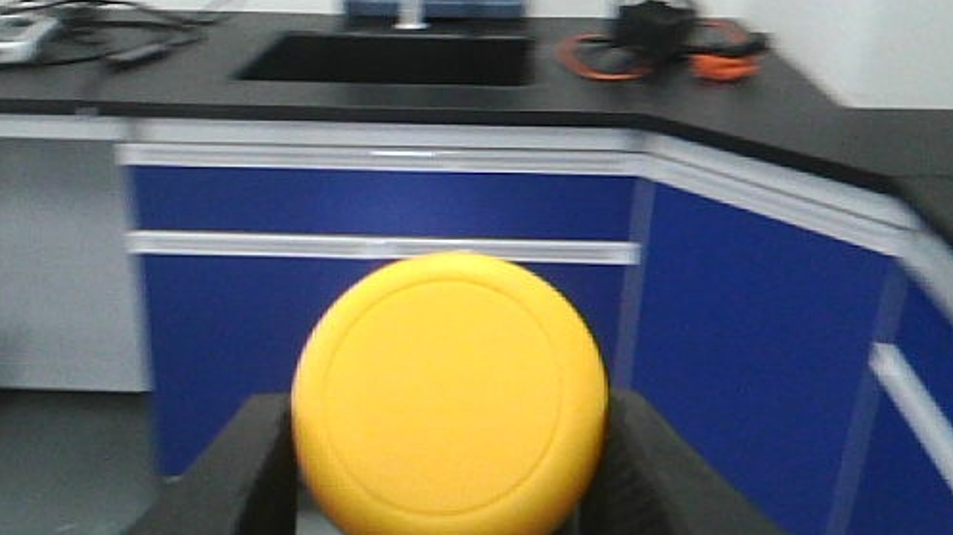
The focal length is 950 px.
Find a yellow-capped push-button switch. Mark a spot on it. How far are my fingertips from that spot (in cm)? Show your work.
Where the fingertips would meet: at (441, 464), depth ≈ 12.0 cm
Yellow-capped push-button switch: at (449, 382), depth ≈ 11.1 cm
Forward = object depth - fingertip depth = 11.1 - 12.0 = -0.9 cm
Right of the fingertips ≈ 0.1 cm
Down from the fingertips ≈ -1.2 cm
Straight-line distance = √(forward² + right² + down²) = √((-0.9)² + 0.1² + (-1.2)²) = 1.5 cm
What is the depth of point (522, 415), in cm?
10.9
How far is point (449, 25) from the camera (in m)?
1.902
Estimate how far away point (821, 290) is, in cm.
121.5
